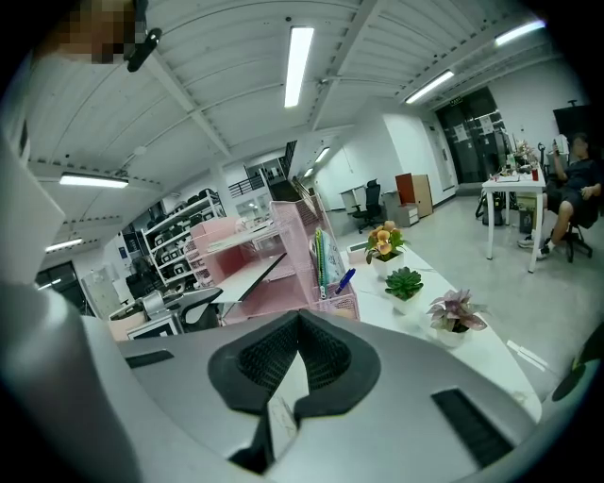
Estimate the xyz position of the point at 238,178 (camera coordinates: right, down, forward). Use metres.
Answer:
(-1.977, -1.924, 4.109)

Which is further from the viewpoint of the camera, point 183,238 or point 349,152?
point 349,152

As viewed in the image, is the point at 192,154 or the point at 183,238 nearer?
the point at 192,154

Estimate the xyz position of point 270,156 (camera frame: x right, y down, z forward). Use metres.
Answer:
(-0.962, -2.640, 4.090)

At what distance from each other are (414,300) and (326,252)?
21.9 cm

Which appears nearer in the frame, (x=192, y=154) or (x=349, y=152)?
(x=192, y=154)

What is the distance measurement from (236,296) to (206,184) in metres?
3.838

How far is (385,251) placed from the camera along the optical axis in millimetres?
317

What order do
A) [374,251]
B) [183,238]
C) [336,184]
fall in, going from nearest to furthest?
[374,251], [183,238], [336,184]

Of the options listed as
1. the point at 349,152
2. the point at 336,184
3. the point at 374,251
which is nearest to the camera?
the point at 374,251

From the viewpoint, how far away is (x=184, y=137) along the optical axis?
5.536ft

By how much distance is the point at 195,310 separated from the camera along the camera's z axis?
0.194 m

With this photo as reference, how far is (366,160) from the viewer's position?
3187 millimetres

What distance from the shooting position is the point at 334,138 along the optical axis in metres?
3.700

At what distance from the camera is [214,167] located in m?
2.724

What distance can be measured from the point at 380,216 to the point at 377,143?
1711 millimetres

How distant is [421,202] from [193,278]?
5205mm

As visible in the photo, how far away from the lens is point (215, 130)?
1940mm

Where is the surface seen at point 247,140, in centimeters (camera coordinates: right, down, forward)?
(-117.8, -221.1, 268.9)

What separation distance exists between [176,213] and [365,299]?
3.531 m

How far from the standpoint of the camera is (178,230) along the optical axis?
8.528 feet

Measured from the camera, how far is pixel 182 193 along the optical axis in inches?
116.69
